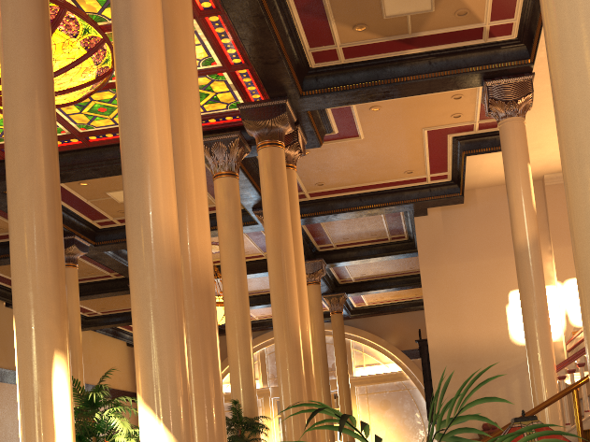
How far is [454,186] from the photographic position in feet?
50.8

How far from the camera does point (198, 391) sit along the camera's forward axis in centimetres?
618

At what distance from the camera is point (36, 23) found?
6358 millimetres

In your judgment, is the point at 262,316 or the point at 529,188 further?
the point at 262,316

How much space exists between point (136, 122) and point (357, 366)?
21887 mm

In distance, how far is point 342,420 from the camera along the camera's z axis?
5.74ft

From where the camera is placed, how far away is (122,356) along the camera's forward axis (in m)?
27.4

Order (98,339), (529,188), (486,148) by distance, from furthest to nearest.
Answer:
(98,339) → (486,148) → (529,188)

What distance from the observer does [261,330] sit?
2751 cm

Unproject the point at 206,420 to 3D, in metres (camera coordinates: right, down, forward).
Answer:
(-0.66, 1.50, 6.13)

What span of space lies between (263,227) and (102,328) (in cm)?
1015

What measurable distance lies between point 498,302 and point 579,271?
14.3 meters

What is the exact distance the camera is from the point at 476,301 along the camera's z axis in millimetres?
15775

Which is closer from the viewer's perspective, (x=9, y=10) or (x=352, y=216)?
(x=9, y=10)

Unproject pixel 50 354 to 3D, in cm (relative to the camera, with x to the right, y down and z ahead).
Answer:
(-163, 91, 564)

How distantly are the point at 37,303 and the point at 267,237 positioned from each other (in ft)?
16.9

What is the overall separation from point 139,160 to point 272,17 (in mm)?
3938

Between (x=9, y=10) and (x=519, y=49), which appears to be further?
(x=519, y=49)

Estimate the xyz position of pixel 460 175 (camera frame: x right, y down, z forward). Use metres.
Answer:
(2.96, -0.83, 14.79)

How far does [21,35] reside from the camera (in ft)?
20.6

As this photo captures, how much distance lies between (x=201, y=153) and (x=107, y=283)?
14166 mm

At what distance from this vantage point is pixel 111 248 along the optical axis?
16.8 meters

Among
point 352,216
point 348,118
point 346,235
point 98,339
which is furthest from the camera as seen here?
point 98,339
